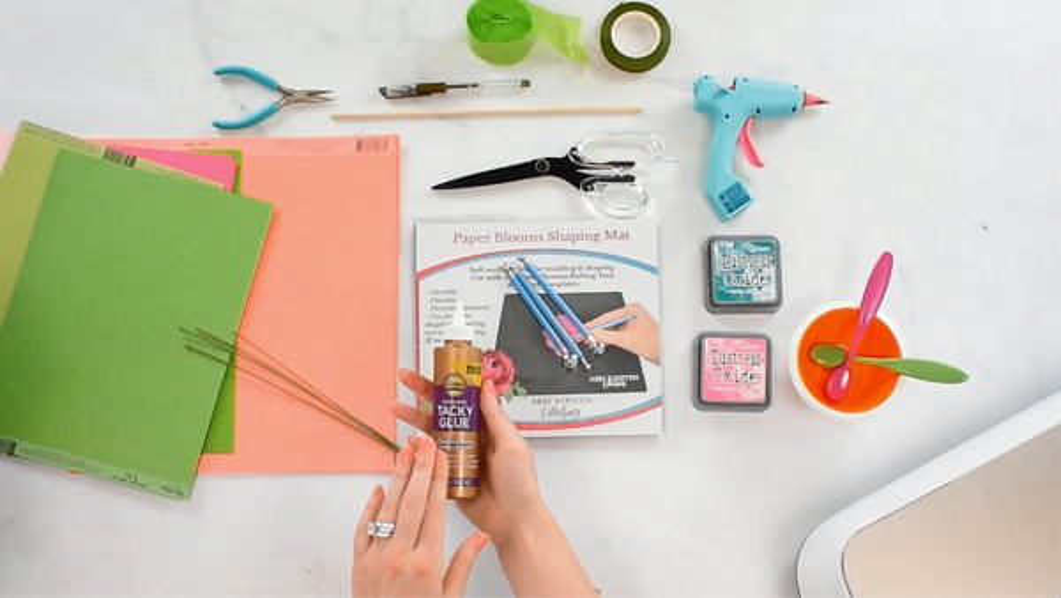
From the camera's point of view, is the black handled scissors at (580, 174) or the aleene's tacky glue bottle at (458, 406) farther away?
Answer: black handled scissors
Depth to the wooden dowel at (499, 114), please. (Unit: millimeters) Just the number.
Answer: 920
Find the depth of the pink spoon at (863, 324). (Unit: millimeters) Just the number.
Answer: 837
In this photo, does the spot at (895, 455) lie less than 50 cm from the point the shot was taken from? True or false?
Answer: False
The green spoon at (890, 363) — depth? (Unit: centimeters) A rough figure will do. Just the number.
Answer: 83
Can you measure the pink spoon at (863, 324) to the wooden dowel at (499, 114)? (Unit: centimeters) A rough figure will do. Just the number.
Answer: 38
